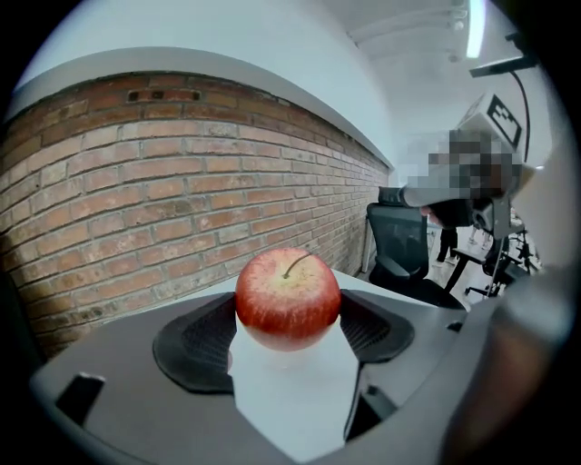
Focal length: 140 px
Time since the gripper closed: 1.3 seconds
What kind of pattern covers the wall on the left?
It has rows of staggered bricks with pale mortar lines between them.
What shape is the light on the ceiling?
It is a long, straight, narrow strip.
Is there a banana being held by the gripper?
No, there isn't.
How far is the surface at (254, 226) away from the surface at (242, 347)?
Somewhere around 37.9 cm.
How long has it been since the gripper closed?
It has been 1.3 seconds since the gripper closed.
